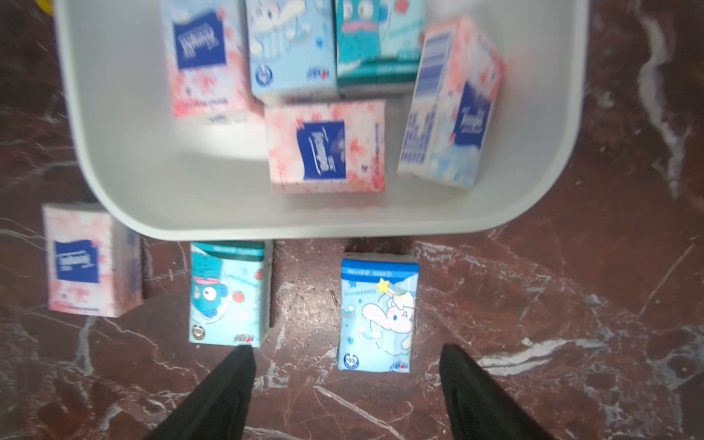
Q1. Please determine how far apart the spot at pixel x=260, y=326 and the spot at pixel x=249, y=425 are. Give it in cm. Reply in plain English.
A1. The distance is about 10.4 cm.

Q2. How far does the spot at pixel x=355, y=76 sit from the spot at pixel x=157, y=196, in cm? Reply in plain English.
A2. Around 14.4 cm, point to point.

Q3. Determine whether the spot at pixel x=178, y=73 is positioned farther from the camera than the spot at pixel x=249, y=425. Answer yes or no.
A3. no

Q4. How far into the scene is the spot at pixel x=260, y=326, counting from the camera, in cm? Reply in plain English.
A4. The spot at pixel x=260, y=326 sits about 17.9 cm away.

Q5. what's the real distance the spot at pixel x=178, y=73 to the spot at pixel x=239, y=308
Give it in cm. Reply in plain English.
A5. I'd say 14.8 cm.

